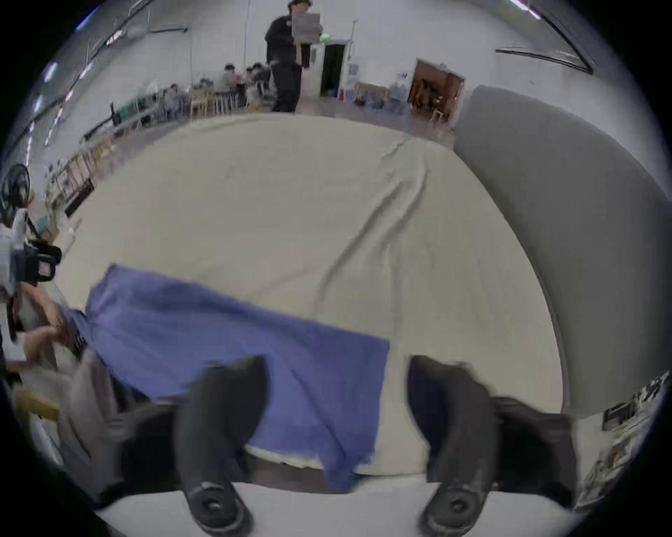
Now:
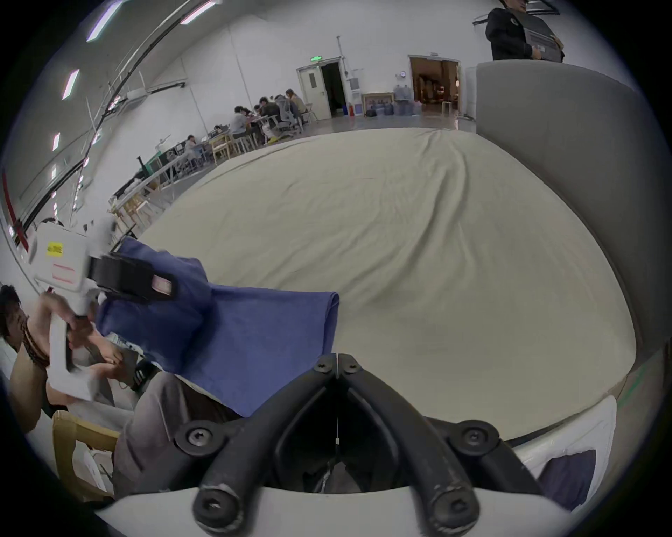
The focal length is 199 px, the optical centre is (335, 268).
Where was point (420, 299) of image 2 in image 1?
[323, 315]
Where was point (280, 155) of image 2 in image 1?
[247, 127]
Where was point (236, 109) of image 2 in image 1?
[227, 66]
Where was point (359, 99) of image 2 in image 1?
[353, 86]
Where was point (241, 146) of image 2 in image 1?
[220, 105]
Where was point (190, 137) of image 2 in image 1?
[173, 86]
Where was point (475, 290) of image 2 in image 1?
[382, 317]
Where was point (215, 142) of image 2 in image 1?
[195, 96]
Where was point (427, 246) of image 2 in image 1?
[347, 262]
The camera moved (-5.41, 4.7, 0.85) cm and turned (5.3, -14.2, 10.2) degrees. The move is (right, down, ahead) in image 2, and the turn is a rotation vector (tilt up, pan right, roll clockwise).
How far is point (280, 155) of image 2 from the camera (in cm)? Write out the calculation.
Match in image 1: (247, 127)
Lens distortion: too large to triangulate
Depth by eye: about 94.8 cm
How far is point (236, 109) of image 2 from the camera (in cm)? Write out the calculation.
Match in image 1: (227, 66)
Lens distortion: too large to triangulate
Depth by eye: about 340.9 cm
